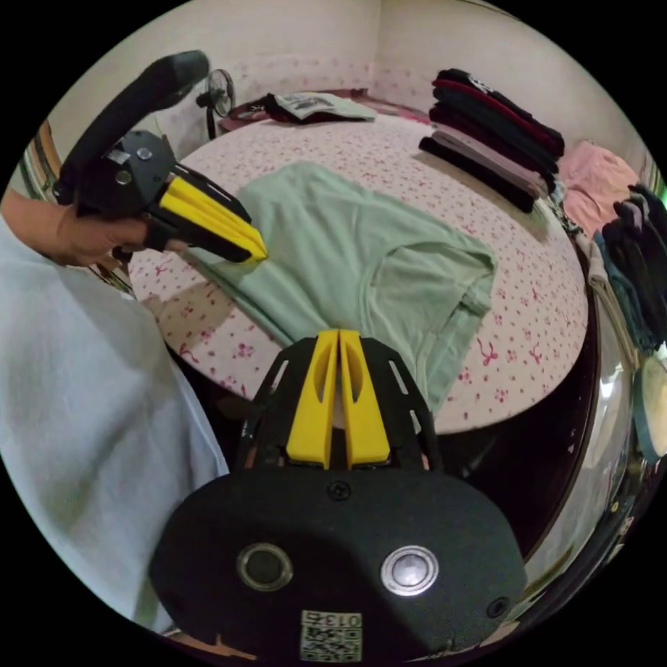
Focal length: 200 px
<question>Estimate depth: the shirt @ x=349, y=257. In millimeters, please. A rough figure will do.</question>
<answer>218</answer>
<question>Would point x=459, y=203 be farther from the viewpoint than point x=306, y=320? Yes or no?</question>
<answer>Yes.</answer>
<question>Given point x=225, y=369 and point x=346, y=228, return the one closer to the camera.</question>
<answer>point x=225, y=369</answer>
